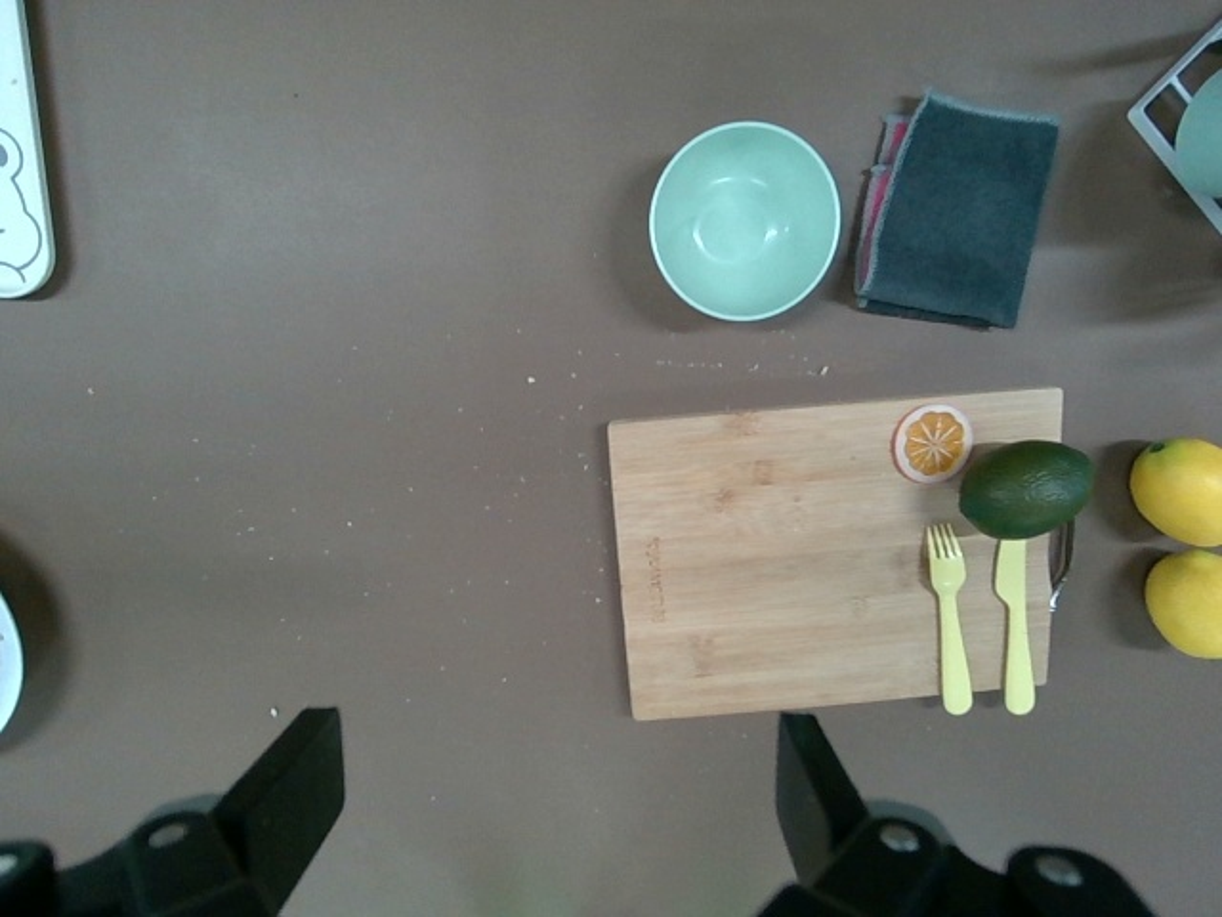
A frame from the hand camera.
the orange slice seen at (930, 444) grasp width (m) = 0.057
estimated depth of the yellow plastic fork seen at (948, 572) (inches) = 21.4
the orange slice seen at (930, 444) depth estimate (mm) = 532
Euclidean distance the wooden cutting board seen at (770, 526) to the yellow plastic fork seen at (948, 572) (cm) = 13.6
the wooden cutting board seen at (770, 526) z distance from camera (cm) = 54.8
